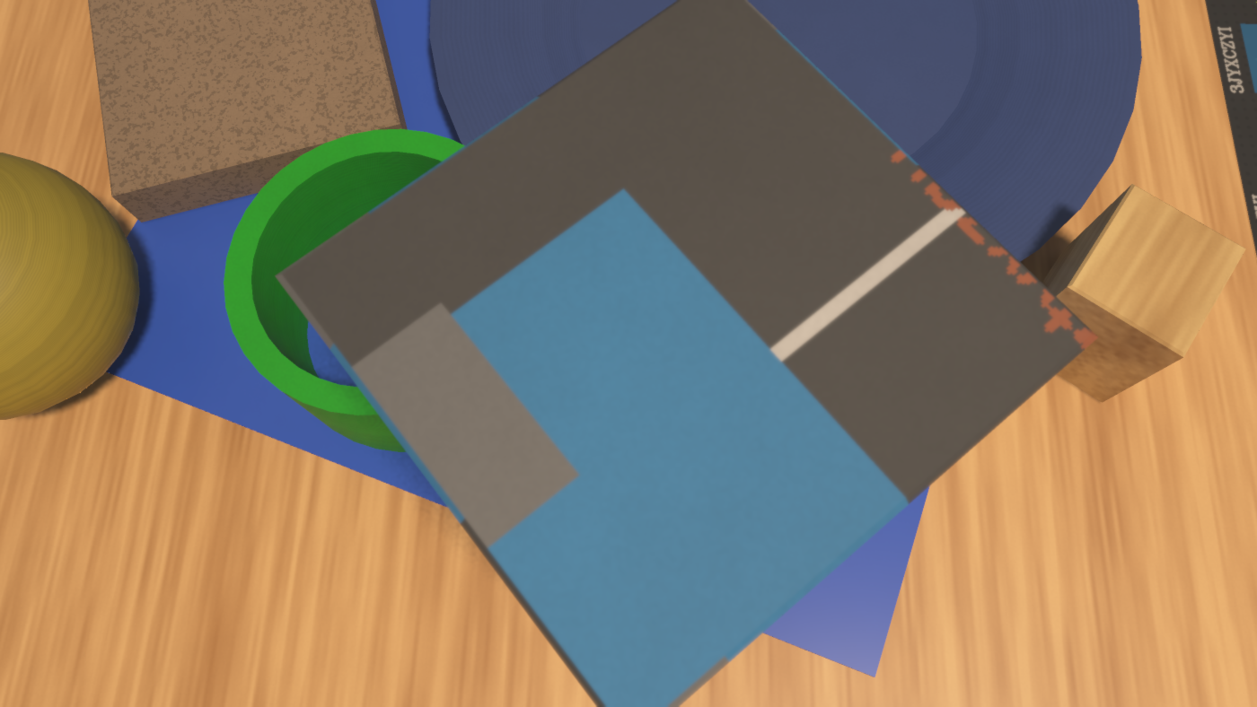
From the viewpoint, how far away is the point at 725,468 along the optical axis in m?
0.100

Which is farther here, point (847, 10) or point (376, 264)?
point (847, 10)

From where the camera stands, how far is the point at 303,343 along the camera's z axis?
0.307m

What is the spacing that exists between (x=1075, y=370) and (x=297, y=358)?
0.252m

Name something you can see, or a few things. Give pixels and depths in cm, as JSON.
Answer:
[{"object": "block", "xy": [1138, 289], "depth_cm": 26.5}]

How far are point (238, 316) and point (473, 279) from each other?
0.604ft

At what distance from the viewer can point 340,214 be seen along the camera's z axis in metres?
0.305

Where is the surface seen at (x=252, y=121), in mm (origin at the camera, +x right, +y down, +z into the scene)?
(-130, -81, 317)

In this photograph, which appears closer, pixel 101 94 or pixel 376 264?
pixel 376 264

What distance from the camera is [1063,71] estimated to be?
33.1 cm

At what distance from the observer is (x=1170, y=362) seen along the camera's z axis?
0.265 metres

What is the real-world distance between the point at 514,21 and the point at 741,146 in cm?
25.6

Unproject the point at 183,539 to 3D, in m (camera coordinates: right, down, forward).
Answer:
(-0.143, 0.060, 0.294)

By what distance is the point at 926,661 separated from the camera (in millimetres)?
280

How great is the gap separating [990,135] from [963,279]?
0.811ft

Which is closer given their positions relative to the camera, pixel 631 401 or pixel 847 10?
pixel 631 401

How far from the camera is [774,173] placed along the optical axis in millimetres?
111

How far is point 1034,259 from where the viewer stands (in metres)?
0.322
